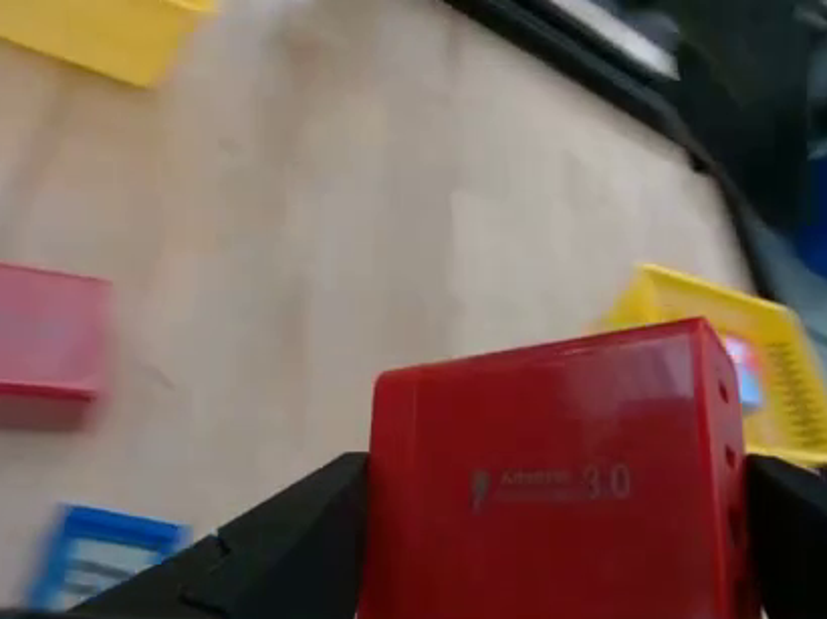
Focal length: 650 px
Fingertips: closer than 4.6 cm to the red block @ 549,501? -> Yes.
